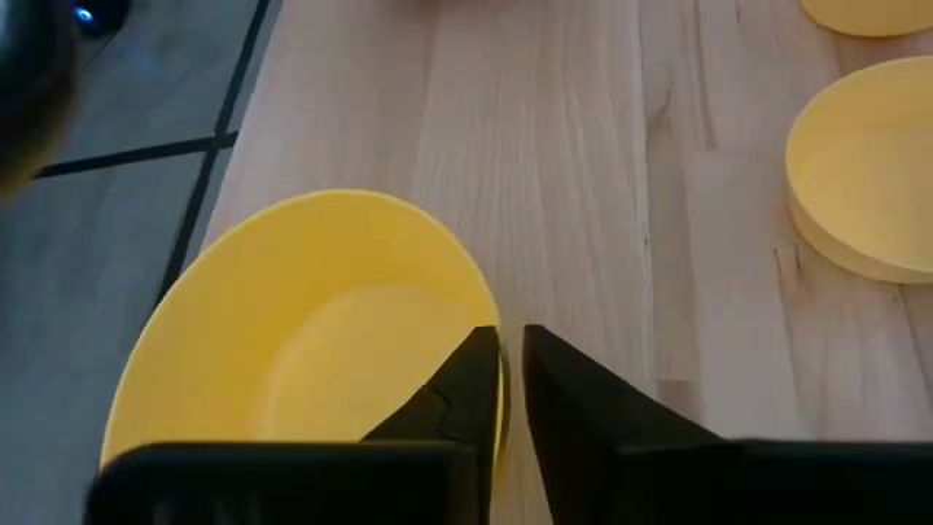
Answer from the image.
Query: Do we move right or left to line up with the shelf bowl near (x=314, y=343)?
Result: I'm going with left.
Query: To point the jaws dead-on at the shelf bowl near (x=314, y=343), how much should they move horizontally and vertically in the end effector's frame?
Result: Go 0.062 m to the left and 0.023 m down.
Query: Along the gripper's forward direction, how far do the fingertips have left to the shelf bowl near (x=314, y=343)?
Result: Still 0.043 m.
